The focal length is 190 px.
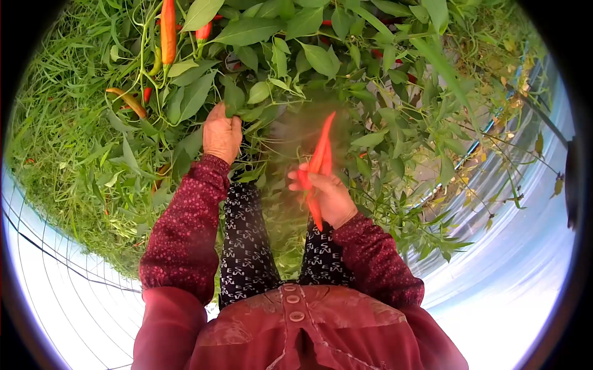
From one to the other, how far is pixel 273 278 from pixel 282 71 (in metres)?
0.466

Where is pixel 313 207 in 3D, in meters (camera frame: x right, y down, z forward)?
(0.043, 0.046, 0.365)

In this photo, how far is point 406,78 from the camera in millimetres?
282

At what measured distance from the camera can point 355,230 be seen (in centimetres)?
30.5

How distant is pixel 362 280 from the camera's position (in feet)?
1.005

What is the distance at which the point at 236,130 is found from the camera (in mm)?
310

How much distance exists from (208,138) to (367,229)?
0.321 meters

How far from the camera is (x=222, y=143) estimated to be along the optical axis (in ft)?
0.946

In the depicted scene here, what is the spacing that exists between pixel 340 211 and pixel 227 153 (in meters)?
0.219

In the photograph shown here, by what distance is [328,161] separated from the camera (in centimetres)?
32.9

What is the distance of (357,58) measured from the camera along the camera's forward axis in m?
0.267

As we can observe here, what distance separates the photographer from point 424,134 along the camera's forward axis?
332mm

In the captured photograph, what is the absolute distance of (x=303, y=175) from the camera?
34.6cm

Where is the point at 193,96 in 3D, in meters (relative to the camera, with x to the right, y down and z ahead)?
(-0.139, -0.124, 0.223)

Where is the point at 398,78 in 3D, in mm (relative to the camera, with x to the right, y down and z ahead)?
(206, -204, 281)
